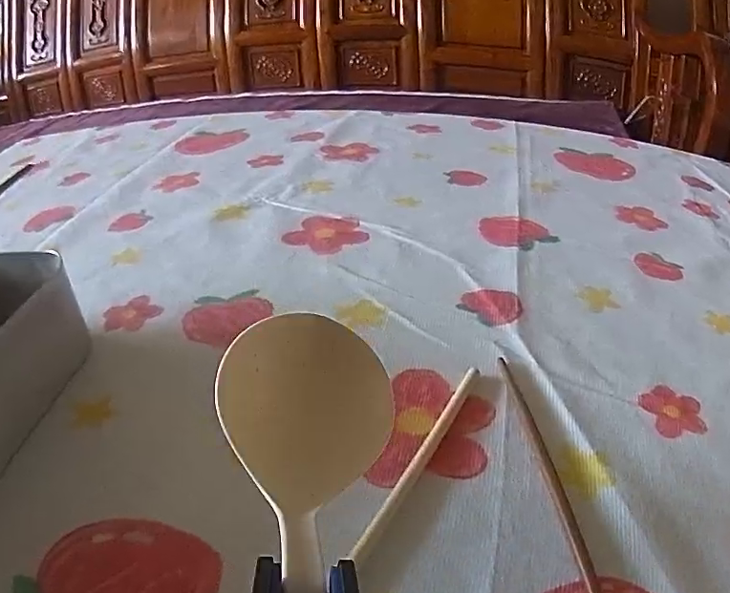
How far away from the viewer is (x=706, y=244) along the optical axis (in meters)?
0.392

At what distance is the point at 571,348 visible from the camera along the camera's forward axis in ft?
0.934

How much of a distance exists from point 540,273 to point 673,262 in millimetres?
109

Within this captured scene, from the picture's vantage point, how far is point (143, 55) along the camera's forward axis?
135.2 centimetres

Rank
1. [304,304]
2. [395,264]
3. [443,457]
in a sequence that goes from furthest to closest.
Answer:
[395,264] → [304,304] → [443,457]

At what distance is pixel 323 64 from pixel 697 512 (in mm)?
1250

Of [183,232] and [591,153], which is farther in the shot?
[591,153]

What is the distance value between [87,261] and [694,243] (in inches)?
17.23

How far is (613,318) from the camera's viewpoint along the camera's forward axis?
0.308m

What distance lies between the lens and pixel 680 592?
168 millimetres

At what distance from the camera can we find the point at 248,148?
1.848ft

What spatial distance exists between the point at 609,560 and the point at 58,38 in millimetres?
1733

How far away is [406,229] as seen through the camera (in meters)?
0.395

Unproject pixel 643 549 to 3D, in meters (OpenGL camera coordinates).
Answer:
(0.105, -0.086, -0.185)

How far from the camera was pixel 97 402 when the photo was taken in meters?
0.259

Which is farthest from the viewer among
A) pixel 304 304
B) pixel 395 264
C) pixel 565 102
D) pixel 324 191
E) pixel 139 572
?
pixel 565 102

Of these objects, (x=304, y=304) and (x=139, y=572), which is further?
(x=304, y=304)

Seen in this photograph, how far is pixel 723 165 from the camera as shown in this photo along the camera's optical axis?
0.567 meters

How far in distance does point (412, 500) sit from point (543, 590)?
60 millimetres

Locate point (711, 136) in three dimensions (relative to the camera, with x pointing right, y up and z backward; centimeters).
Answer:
(43.1, 22.5, -63.1)

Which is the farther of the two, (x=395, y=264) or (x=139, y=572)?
(x=395, y=264)

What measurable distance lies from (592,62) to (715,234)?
0.861 metres

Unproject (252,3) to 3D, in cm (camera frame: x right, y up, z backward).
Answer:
(-23.7, 70.5, -125.1)
